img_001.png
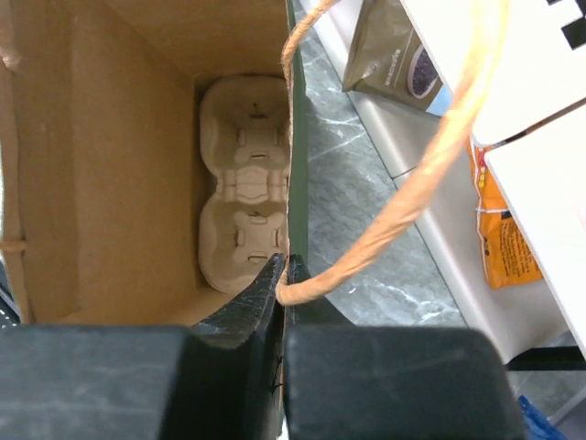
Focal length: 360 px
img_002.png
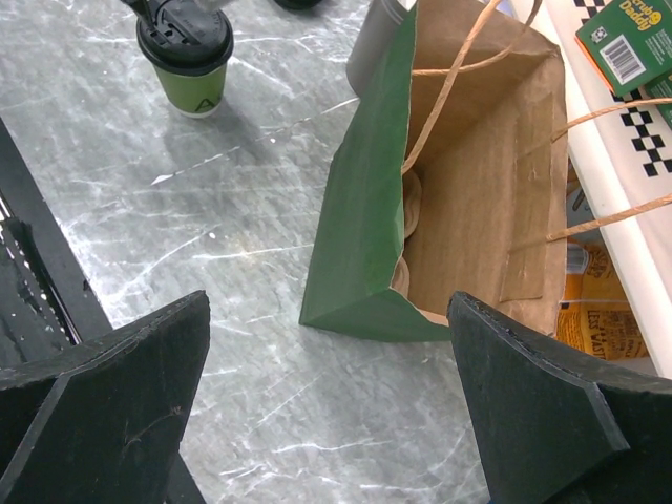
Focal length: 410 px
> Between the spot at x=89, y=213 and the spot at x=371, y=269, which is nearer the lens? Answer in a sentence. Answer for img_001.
It's the spot at x=89, y=213.
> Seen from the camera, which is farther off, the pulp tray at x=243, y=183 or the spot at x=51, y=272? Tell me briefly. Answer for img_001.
Looks like the pulp tray at x=243, y=183.
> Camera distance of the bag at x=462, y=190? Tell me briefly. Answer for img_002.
40.1cm, roughly.
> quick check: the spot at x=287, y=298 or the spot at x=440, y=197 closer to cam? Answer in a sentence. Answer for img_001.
The nearer one is the spot at x=287, y=298.
